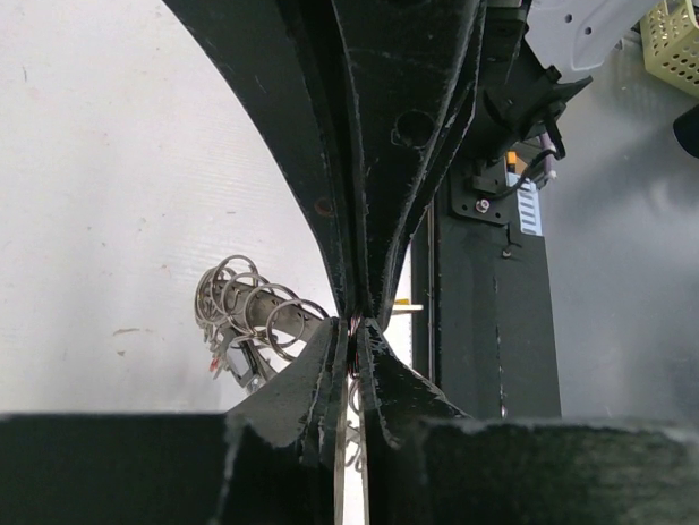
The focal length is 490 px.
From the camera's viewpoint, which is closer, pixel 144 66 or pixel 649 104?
pixel 144 66

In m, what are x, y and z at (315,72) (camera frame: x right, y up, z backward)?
(-0.006, 0.036, -0.094)

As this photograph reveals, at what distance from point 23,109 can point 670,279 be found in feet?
2.248

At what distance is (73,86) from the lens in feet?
1.361

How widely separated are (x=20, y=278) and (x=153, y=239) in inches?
3.70

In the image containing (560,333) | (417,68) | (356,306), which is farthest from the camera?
(560,333)

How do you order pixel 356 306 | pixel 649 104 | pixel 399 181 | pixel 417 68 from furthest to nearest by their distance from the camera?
pixel 649 104 → pixel 356 306 → pixel 399 181 → pixel 417 68

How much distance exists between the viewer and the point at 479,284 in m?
0.480

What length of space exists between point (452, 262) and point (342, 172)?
0.377 meters

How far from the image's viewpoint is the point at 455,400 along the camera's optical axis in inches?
16.94

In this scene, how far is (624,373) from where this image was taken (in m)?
0.506

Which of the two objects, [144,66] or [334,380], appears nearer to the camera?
[334,380]

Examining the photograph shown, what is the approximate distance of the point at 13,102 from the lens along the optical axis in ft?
1.292

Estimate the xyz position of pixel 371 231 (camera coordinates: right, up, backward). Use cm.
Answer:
(0.5, 0.8, -12.5)

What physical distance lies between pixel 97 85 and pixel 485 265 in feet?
1.276

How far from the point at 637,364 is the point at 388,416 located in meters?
0.541

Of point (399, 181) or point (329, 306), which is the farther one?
point (329, 306)

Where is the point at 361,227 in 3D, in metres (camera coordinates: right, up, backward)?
(0.003, 0.009, -0.125)

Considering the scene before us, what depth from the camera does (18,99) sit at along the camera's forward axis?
1.299 feet

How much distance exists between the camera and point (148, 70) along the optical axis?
443 mm

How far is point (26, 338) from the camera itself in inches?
13.42

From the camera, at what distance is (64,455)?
32 mm

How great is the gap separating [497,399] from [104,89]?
1.445 ft
